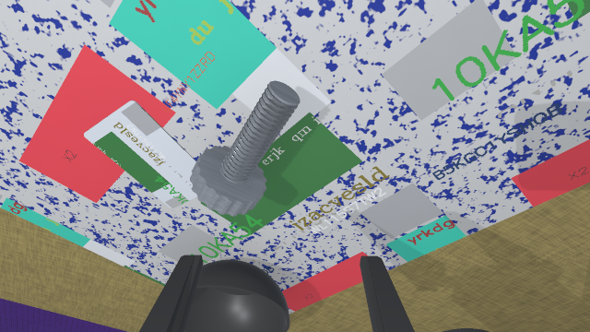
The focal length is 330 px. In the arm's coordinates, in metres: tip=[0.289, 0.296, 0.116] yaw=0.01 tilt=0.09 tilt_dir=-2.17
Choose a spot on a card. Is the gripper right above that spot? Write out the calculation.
Card: pixel (146, 153)
Spot straight below the gripper: (296, 115)
Offset right in the image ≈ -0.107 m
Offset up in the image ≈ -0.036 m
Image right, in the arm's axes = (cos(yaw), sin(yaw)) = (cos(0.01), sin(0.01)) = (1.000, 0.010)
Image up, in the arm's axes = (-sin(yaw), cos(yaw)) = (-0.010, 1.000)
Move = offset right × image right + offset up × image up = -0.107 × (1.000, 0.010) + (-0.036) × (-0.010, 1.000) = (-0.107, -0.037) m
Target = tip + move = (0.289, 0.296) + (-0.107, -0.037) = (0.182, 0.259) m
Length of the move = √((-0.107)² + (-0.037)²) = 0.113 m
Lined up (within 0.02 m)? 0.113 ≥ 0.02, so no
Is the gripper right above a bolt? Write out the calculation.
Bolt: pixel (233, 173)
Spot straight below the gripper: (296, 115)
Offset right in the image ≈ -0.036 m
Offset up in the image ≈ -0.024 m
Image right, in the arm's axes = (cos(yaw), sin(yaw)) = (cos(0.01), sin(0.01)) = (1.000, 0.010)
Image up, in the arm's axes = (-sin(yaw), cos(yaw)) = (-0.010, 1.000)
Move = offset right × image right + offset up × image up = -0.036 × (1.000, 0.010) + (-0.024) × (-0.010, 1.000) = (-0.036, -0.024) m
Target = tip + move = (0.289, 0.296) + (-0.036, -0.024) = (0.253, 0.272) m
Length of the move = √((-0.036)² + (-0.024)²) = 0.043 m
Lined up (within 0.02 m)? 0.043 ≥ 0.02, so no
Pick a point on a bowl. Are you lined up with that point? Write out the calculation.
Bowl: pixel (237, 303)
Spot straight below the gripper: (296, 115)
Offset right in the image ≈ -0.058 m
Offset up in the image ≈ -0.226 m
Image right, in the arm's axes = (cos(yaw), sin(yaw)) = (cos(0.01), sin(0.01)) = (1.000, 0.010)
Image up, in the arm's axes = (-sin(yaw), cos(yaw)) = (-0.010, 1.000)
Move = offset right × image right + offset up × image up = -0.058 × (1.000, 0.010) + (-0.226) × (-0.010, 1.000) = (-0.056, -0.227) m
Target = tip + move = (0.289, 0.296) + (-0.056, -0.227) = (0.233, 0.069) m
Length of the move = √((-0.056)² + (-0.227)²) = 0.234 m
Lined up (within 0.02 m)? 0.234 ≥ 0.02, so no
